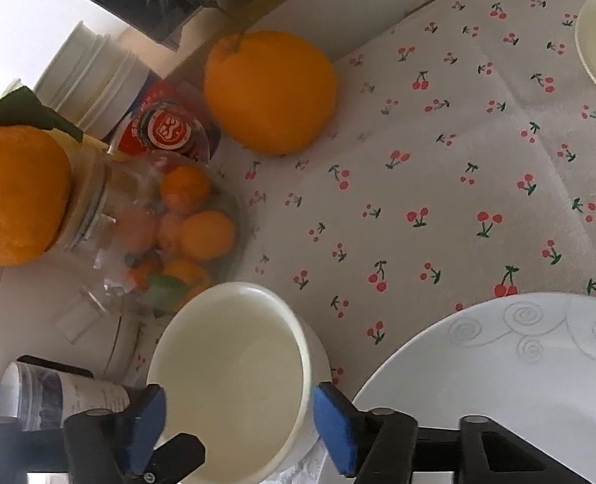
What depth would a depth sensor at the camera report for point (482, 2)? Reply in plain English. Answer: It's roughly 0.262 m from the lens.
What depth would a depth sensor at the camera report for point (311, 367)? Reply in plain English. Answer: It's roughly 0.170 m from the lens.
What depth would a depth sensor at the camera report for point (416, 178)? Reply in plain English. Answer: It's roughly 0.248 m from the lens.
